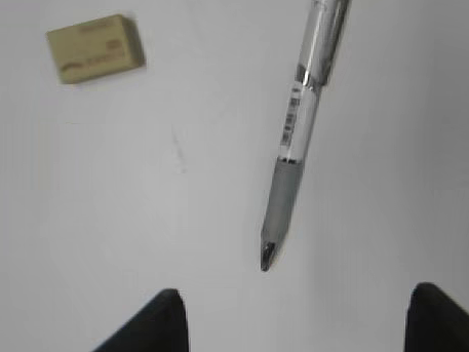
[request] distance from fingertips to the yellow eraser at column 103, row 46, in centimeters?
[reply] It measures 15.0 cm.
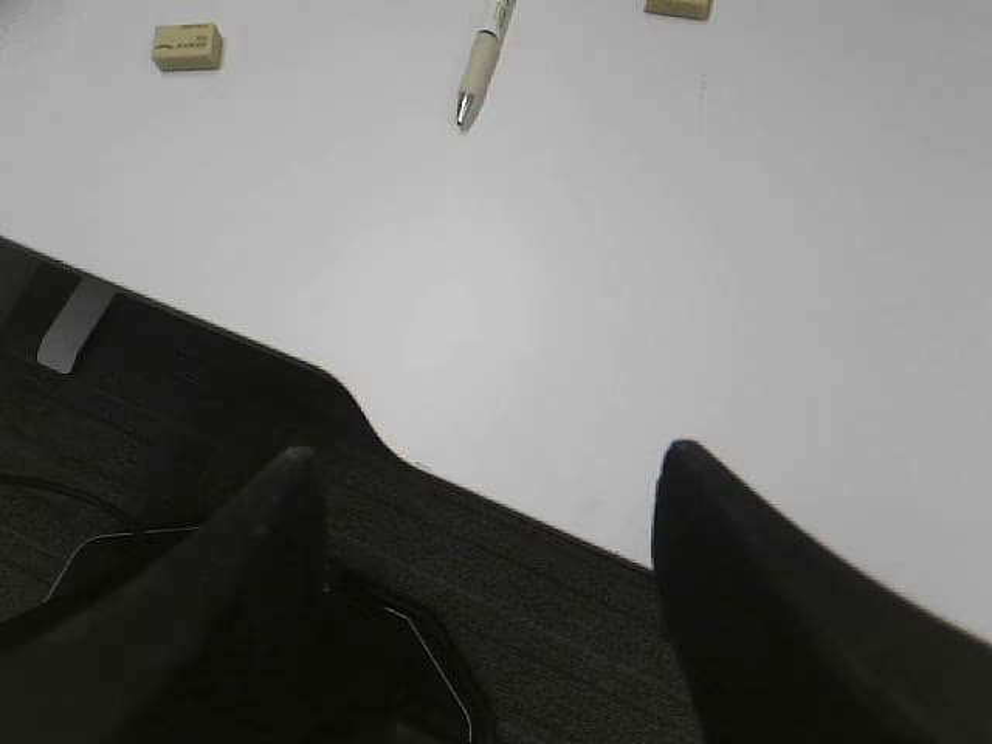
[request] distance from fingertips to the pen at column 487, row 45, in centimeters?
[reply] It measures 32.4 cm.
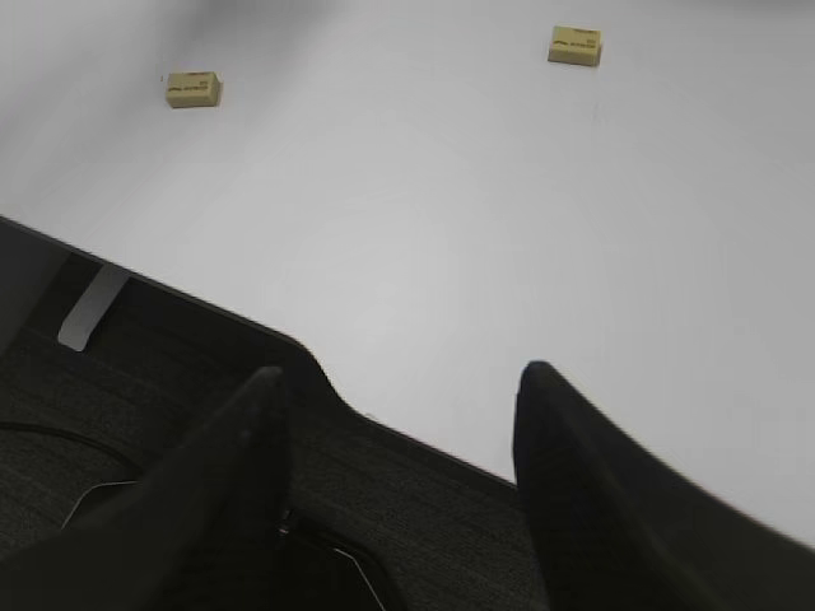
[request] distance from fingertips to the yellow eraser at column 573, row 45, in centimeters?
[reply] It measures 36.2 cm.
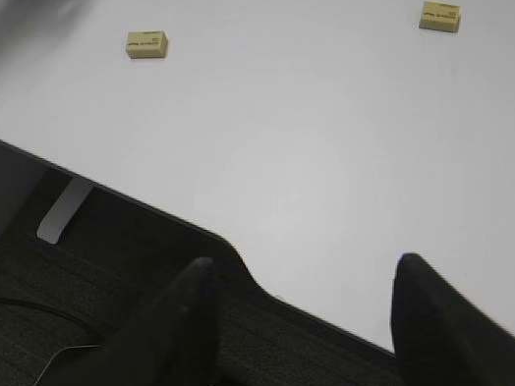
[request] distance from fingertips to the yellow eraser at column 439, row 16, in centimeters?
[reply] It measures 36.3 cm.
